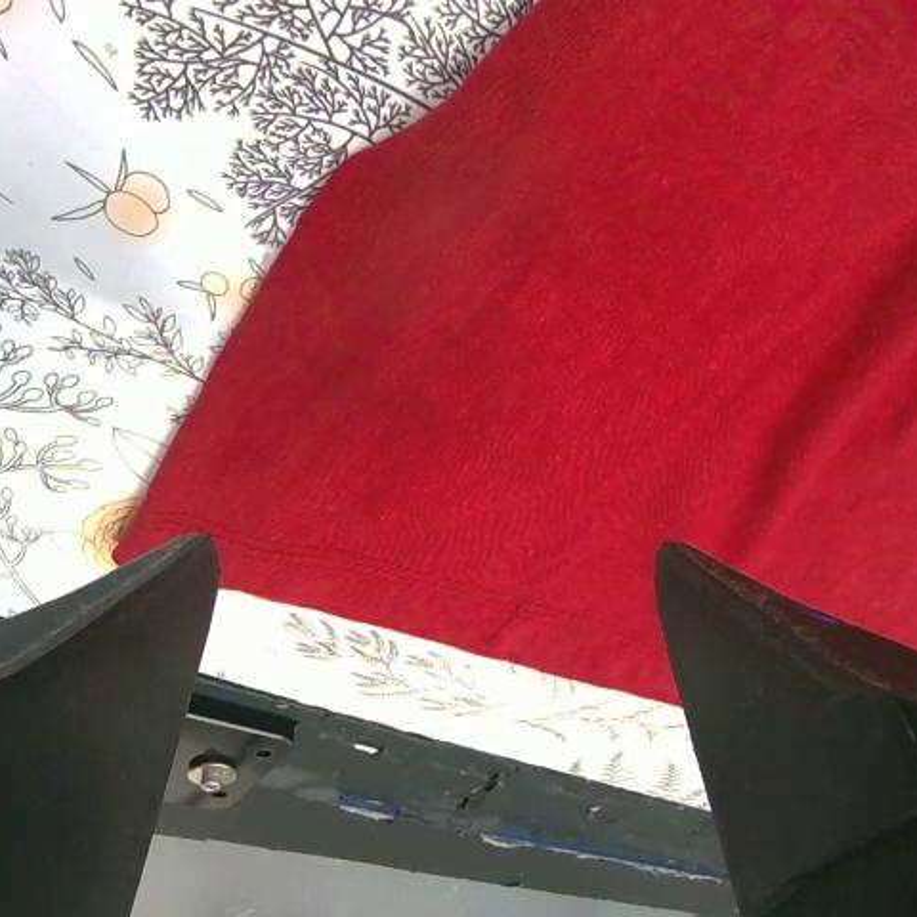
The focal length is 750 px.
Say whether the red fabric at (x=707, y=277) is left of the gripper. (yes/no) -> No
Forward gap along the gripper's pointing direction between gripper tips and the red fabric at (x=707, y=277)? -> ~7.2cm
